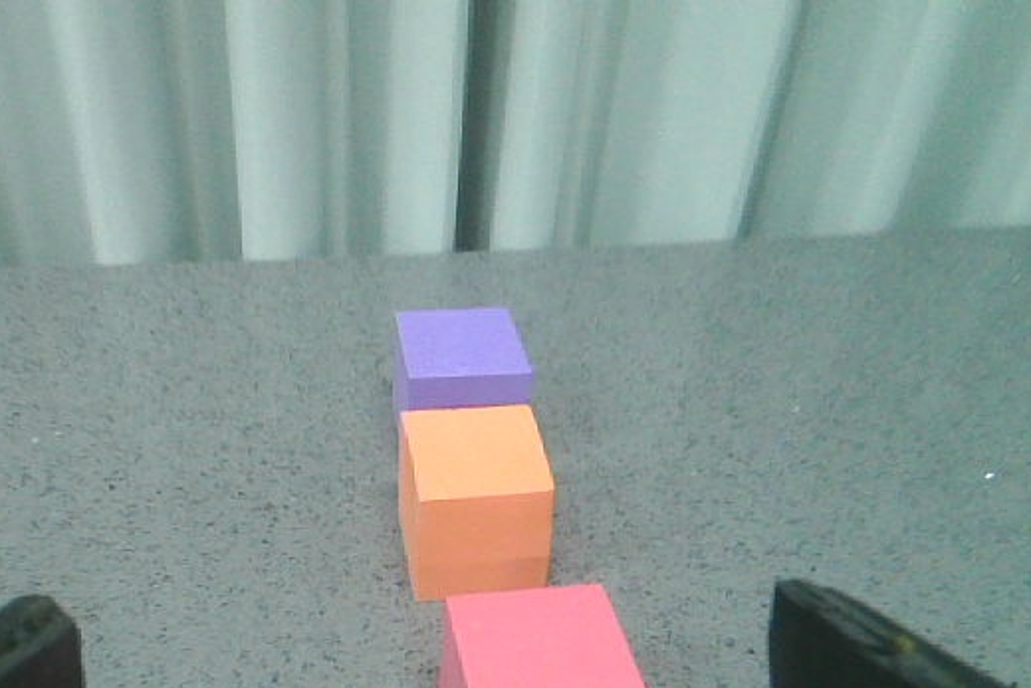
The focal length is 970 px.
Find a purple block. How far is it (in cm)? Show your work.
Position in the image: (462, 357)
Endpoints: (398, 361), (525, 353)
Apparent span = sqrt((525 - 398)**2 + (361 - 353)**2) = 127 px
Actual span ~ 6.3 cm
Depth = focal length * actual span / apparent span = 970 * 6.3 / 127 = 48.1 cm
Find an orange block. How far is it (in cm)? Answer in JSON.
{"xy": [474, 474], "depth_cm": 40.5}
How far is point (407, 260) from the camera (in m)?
0.671
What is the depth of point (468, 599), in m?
0.352
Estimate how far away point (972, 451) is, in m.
0.527
